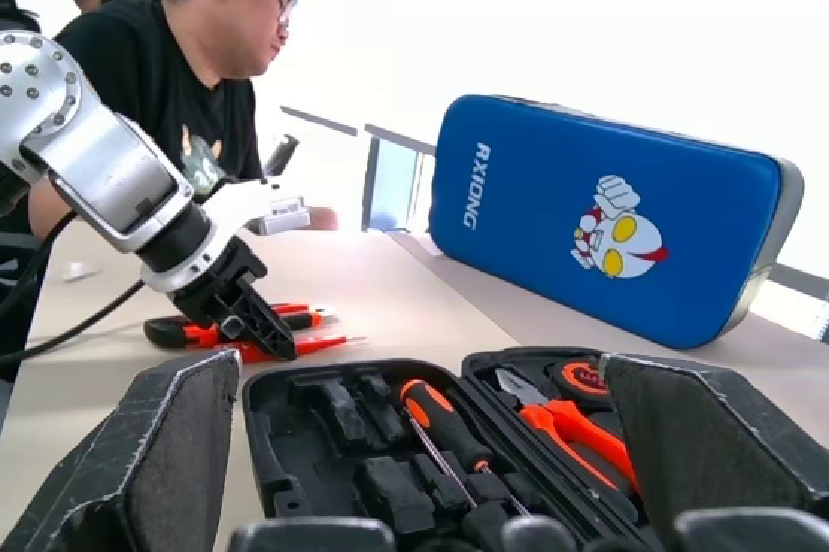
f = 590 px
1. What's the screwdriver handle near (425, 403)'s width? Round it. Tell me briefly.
Just about 2cm.
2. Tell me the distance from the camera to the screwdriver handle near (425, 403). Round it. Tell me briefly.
Somewhere near 36cm.
